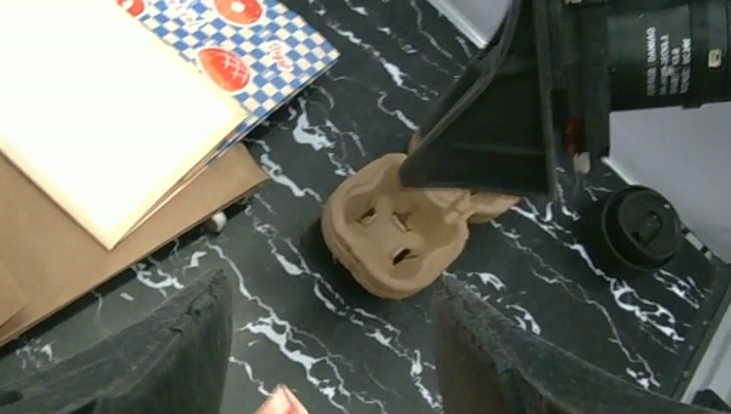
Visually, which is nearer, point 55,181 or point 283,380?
point 55,181

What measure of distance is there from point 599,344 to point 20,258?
20.22 inches

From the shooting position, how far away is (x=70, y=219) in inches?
17.54

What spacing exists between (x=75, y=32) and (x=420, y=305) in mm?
371

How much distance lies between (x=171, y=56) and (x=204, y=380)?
447 mm

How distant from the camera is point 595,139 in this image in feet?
0.90

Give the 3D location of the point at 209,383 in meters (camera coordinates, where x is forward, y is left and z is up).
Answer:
(0.103, 0.026, -0.030)

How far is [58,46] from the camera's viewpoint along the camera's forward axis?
479mm

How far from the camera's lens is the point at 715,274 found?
69.6cm

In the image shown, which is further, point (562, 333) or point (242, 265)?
point (562, 333)

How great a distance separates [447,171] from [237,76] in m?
0.28

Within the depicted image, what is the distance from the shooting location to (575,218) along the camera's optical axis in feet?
2.15

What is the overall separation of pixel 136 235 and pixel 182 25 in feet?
0.66

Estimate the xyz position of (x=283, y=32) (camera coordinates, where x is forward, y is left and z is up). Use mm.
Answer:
(567, 76, 161)

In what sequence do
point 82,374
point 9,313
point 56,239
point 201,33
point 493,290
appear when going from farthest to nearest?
point 493,290, point 201,33, point 56,239, point 9,313, point 82,374

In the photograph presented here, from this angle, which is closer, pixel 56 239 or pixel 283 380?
pixel 56 239

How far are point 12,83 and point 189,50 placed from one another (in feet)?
0.47

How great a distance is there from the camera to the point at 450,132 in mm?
295

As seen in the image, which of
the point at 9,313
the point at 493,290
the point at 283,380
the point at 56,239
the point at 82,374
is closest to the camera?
the point at 82,374

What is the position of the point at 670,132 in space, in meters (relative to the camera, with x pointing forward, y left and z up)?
(0.683, -0.330, 0.081)

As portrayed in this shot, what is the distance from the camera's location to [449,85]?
66.6 cm

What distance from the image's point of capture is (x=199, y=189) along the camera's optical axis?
0.48 m

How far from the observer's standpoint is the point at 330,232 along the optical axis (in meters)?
0.49
